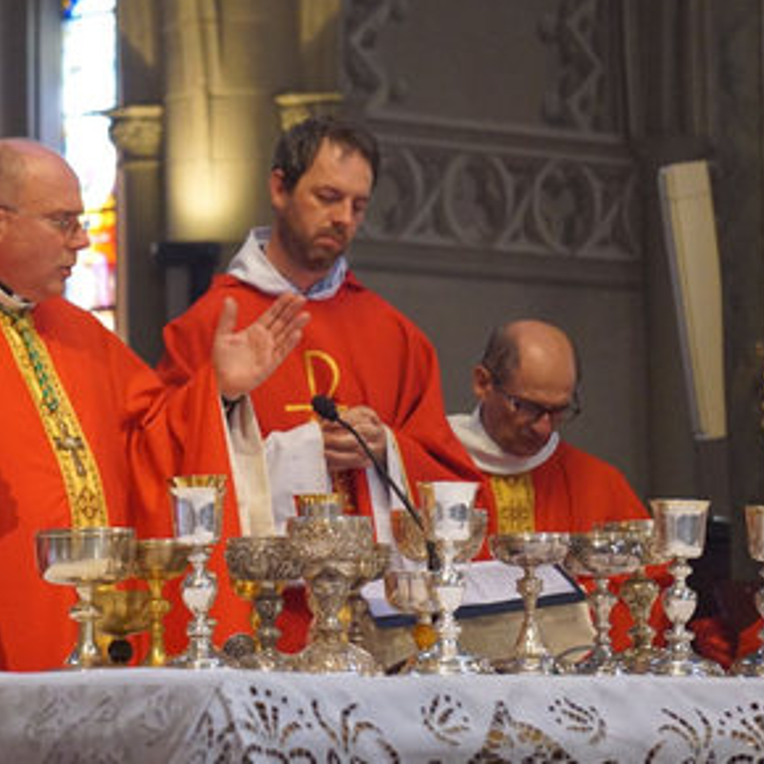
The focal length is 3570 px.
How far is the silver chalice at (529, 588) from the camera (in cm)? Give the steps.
Edge pixels: (531, 531), (531, 673)
True size ≈ 18.4 cm
Size in pixels = 673 - 531 = 142 px
Depth = focal length × true size / size in pixels = 3570 × 18.4 / 142 = 462.6 cm
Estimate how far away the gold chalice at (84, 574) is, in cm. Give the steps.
Edge pixels: (83, 527), (83, 669)
True size ≈ 17.3 cm
Size in pixels = 669 - 527 = 142 px
Depth = focal length × true size / size in pixels = 3570 × 17.3 / 142 = 434.9 cm
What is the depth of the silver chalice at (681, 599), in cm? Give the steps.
Edge pixels: (686, 499), (688, 675)
True size ≈ 23.9 cm
Size in pixels = √((688 - 686)² + (675 - 499)²) = 176 px
Depth = focal length × true size / size in pixels = 3570 × 23.9 / 176 = 484.8 cm
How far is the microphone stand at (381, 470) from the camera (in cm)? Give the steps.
Edge pixels: (317, 395), (440, 564)
True size ≈ 27.3 cm
Size in pixels = √((440 - 317)² + (564 - 395)²) = 209 px
Depth = focal length × true size / size in pixels = 3570 × 27.3 / 209 = 466.3 cm
